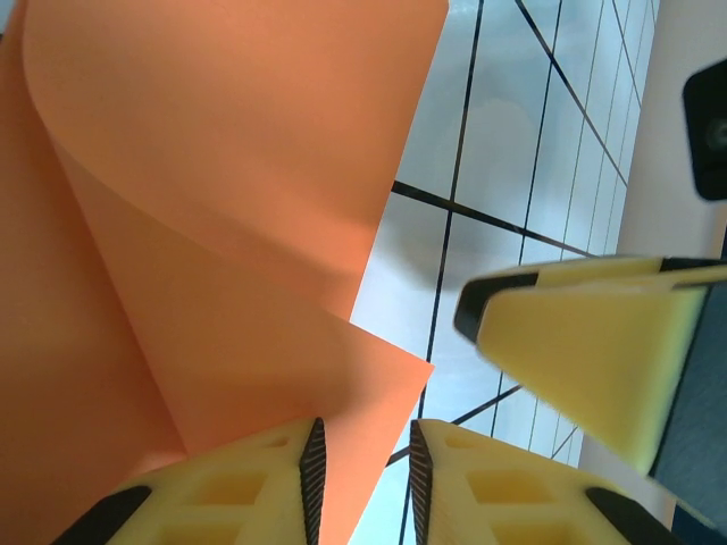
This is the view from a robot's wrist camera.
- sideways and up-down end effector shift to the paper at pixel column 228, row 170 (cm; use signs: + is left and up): [3.0, 5.0]
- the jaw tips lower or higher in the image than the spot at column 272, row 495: higher
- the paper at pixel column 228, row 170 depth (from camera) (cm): 9.5
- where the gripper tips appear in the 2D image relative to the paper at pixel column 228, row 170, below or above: below
